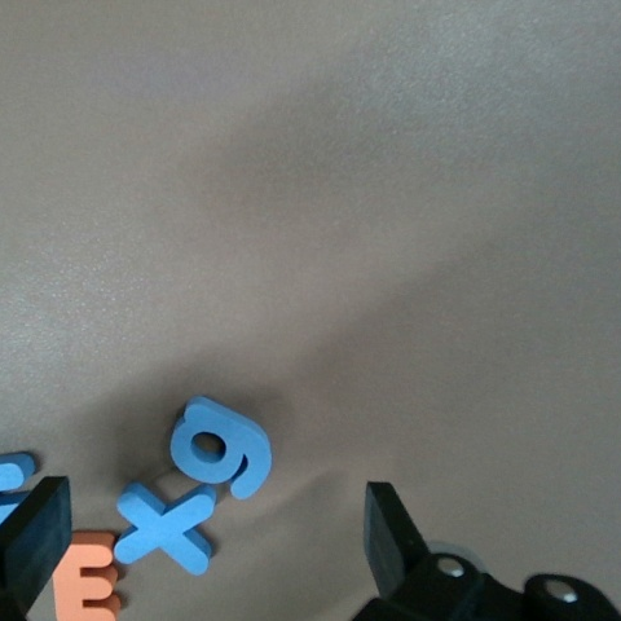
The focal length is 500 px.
The arm brings its fingertips to the orange letter @ (x=86, y=575) by translating the gripper 1.8 inches left, 1.0 inches down and 0.0 inches forward.
Centering the claw on the small blue X-shaped letter @ (x=163, y=527) means moving it 0.7 inches left and 0.3 inches down.
